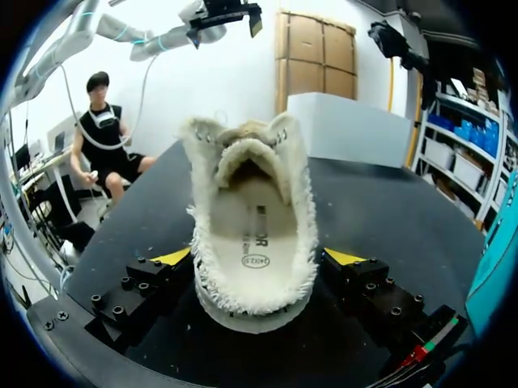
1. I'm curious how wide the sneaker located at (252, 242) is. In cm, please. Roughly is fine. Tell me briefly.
The width of the sneaker located at (252, 242) is 7 centimeters.
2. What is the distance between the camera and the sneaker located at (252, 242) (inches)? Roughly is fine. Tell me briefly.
The sneaker located at (252, 242) has a depth from the camera of 4 inches.
